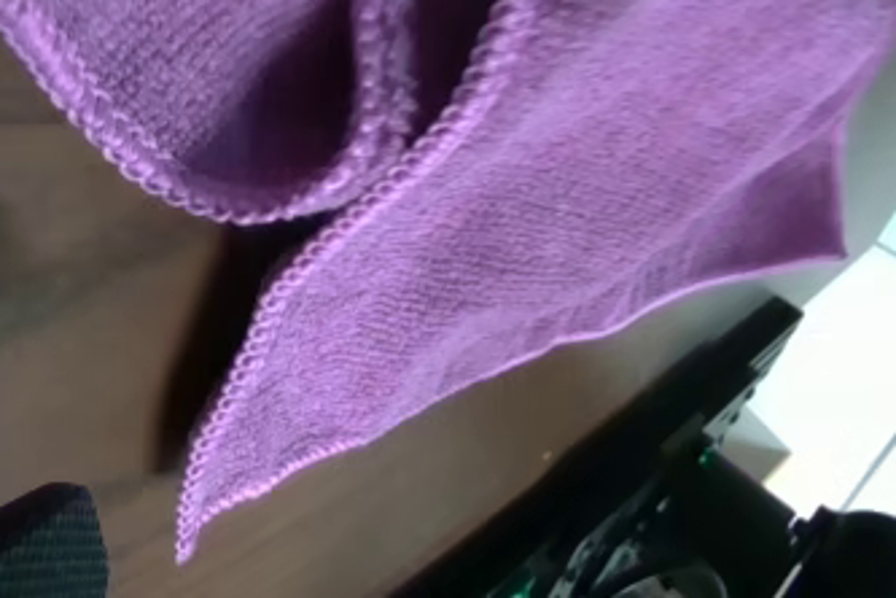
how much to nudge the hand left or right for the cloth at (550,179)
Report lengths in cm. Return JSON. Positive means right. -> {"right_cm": 1.2}
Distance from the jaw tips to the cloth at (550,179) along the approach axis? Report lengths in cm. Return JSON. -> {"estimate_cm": 9.8}
